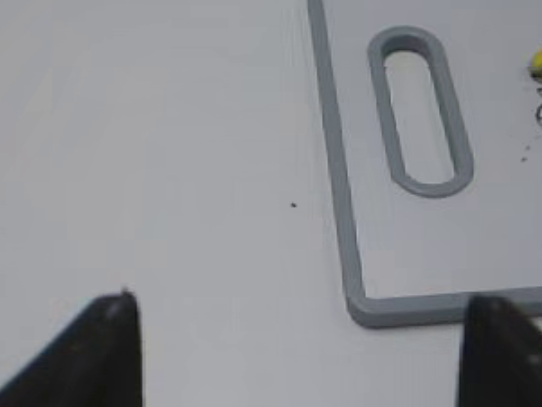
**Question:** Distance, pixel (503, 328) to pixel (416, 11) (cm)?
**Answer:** I get 39.2 cm.

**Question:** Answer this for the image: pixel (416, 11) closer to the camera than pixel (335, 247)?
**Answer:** no

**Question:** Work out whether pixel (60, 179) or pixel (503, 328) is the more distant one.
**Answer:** Pixel (60, 179) is more distant.

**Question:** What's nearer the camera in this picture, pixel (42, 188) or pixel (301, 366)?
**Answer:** Should be pixel (301, 366).

